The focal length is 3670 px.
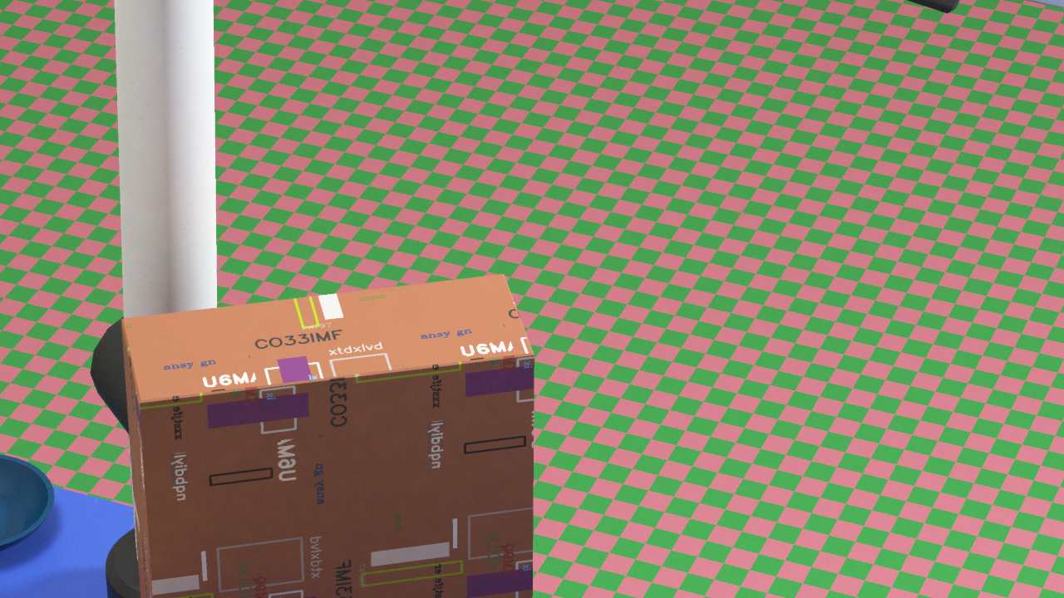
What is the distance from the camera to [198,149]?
5.179ft

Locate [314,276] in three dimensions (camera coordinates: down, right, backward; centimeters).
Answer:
(-2.0, -18.8, -317.9)

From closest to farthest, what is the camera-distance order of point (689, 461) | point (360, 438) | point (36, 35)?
point (360, 438)
point (689, 461)
point (36, 35)

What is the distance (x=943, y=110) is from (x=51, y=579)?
178.6 cm

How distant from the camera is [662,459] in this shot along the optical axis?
2965 millimetres

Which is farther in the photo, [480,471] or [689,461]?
[689,461]

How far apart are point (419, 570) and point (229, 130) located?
1.81 m

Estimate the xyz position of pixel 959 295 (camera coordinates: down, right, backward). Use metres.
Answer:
(-0.003, 0.368, -3.160)

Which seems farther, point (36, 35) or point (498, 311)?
point (36, 35)

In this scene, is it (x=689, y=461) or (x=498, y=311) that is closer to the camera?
(x=498, y=311)

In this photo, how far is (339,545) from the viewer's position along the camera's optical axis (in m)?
1.58

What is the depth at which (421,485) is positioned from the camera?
1.57 meters

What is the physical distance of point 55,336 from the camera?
3.10 metres

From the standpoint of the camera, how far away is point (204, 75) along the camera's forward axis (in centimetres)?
156.2

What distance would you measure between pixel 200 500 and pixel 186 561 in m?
0.03

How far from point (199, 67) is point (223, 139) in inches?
71.29

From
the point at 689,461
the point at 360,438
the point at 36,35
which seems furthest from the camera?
the point at 36,35

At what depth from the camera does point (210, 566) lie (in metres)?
1.57

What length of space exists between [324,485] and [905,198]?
1782 millimetres

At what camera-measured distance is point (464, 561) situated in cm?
160.3

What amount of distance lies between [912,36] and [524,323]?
0.61 metres

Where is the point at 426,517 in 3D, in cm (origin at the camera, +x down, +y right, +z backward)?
(9.5, -4.6, -158.5)

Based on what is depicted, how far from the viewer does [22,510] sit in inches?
70.82
